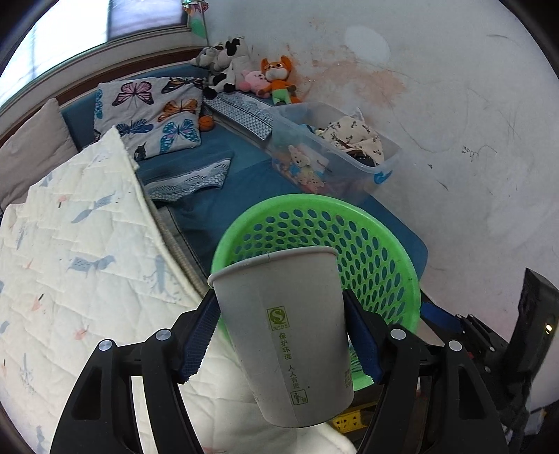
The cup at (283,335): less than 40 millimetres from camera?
no

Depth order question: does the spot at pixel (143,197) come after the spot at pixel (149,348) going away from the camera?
yes

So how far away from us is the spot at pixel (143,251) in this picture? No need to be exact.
224 millimetres

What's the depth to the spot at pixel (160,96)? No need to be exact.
761 millimetres

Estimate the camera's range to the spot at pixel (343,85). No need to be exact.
679 millimetres

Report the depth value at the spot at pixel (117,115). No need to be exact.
665 millimetres

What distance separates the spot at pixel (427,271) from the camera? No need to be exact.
800 millimetres

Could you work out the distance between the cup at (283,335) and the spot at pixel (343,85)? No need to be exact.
922 millimetres

